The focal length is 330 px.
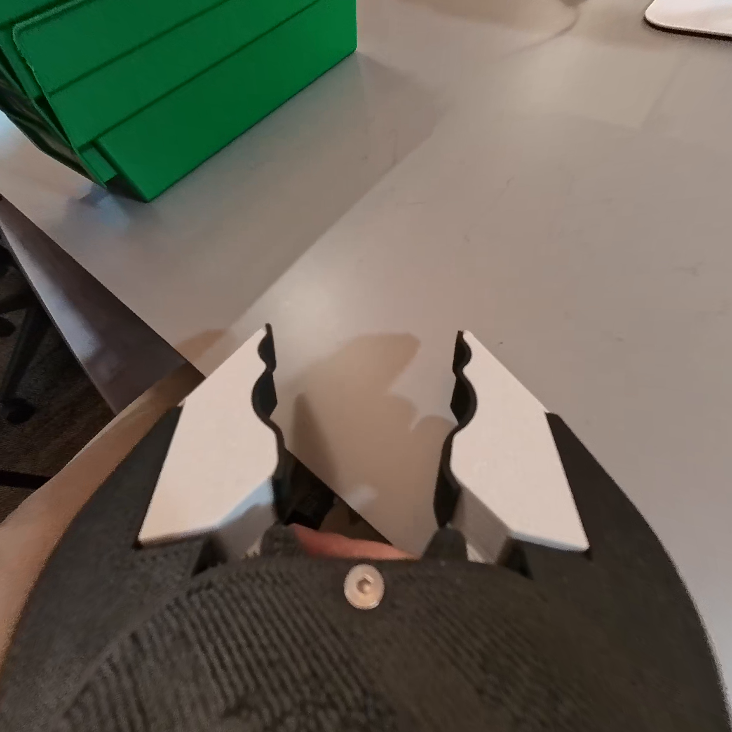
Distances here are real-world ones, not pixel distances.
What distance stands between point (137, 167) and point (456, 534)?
0.967ft

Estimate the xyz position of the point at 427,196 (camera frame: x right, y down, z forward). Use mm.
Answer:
(42, -116, 222)

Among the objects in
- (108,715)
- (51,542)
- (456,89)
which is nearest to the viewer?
(108,715)

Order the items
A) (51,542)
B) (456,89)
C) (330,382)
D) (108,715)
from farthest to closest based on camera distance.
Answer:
(456,89) > (51,542) > (330,382) > (108,715)

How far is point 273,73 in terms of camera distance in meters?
0.269

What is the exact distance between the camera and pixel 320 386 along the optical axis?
0.168 meters

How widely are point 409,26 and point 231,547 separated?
19.14 inches

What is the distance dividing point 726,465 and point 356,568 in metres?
0.166

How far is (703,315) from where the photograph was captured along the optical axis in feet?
0.535

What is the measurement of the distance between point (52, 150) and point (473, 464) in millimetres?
339

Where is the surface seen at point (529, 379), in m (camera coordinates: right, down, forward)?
(0.077, 0.006, 0.158)

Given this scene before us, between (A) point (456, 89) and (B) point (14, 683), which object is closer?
(B) point (14, 683)

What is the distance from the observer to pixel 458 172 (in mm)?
229

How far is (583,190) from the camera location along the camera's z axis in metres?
0.209

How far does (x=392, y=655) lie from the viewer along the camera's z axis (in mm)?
44

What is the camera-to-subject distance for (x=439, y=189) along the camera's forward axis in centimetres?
22.4

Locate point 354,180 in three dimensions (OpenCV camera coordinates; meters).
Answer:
(-0.009, -0.136, 0.237)

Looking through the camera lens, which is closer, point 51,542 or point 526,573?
point 526,573

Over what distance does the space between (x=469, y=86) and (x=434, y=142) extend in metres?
0.084

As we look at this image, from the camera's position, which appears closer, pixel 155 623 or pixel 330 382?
pixel 155 623

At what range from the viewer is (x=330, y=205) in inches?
8.98

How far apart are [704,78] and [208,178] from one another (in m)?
0.391

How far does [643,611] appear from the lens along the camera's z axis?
0.052 m
